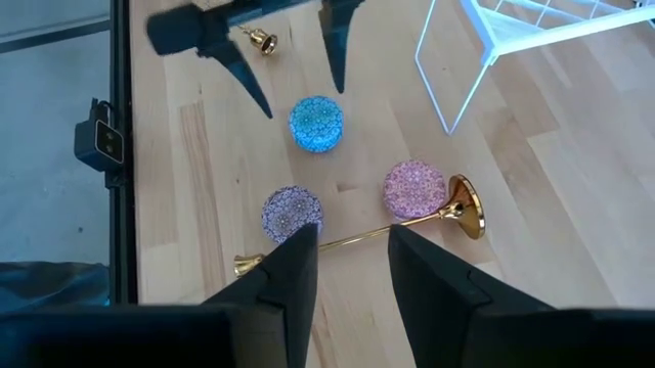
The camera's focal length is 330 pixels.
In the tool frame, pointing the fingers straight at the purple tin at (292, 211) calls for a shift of 46 mm left and 90 mm down.
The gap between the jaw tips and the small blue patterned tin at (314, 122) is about 281 mm.
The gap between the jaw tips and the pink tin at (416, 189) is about 244 mm.
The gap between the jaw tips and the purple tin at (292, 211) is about 234 mm.
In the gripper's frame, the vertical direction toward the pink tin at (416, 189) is down.
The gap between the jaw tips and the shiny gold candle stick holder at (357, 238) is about 246 mm.
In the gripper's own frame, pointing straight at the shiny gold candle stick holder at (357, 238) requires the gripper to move down.
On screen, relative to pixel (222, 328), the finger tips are higher.
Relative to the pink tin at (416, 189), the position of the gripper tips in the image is lower.
